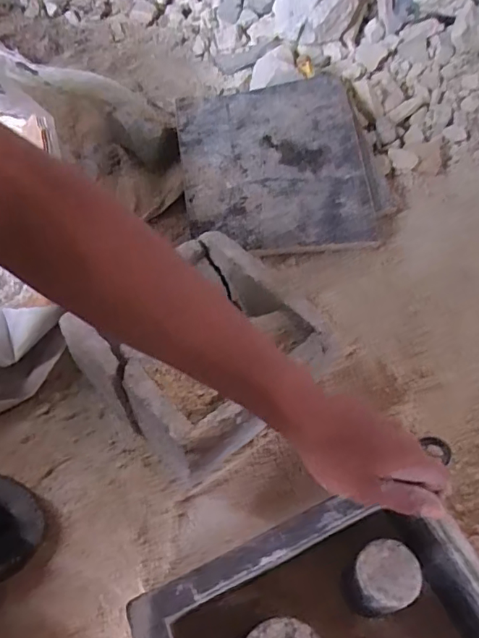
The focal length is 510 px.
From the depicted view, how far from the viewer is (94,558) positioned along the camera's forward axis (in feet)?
1.529

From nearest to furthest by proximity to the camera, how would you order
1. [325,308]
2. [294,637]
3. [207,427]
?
1. [294,637]
2. [207,427]
3. [325,308]

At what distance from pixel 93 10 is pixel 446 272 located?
0.843 metres

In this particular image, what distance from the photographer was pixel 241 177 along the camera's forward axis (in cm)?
68.8

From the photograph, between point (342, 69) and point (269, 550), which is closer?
point (269, 550)

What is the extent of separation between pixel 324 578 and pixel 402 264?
0.415m

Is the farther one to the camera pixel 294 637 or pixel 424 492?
pixel 424 492

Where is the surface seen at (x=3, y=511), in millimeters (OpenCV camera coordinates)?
(-216, 176, 464)

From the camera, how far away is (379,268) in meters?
0.670

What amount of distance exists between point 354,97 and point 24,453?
690 mm

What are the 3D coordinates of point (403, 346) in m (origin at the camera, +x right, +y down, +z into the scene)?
(0.194, 0.032, 0.600)

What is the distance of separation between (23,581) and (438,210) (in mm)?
685

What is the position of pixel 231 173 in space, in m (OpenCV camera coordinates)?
(-0.011, -0.198, 0.688)

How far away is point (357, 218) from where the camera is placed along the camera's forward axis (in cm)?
68.4

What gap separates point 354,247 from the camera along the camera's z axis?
0.679 meters

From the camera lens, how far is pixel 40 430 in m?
0.530

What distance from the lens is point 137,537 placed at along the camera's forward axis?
47.6cm

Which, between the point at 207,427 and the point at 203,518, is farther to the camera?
the point at 203,518

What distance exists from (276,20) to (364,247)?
0.493m

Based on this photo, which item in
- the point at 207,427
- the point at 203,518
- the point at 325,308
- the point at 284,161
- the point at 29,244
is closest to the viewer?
the point at 29,244

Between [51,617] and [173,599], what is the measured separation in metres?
0.169

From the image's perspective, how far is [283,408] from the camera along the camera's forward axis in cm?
33.1

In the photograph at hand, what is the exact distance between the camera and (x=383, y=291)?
0.650 metres
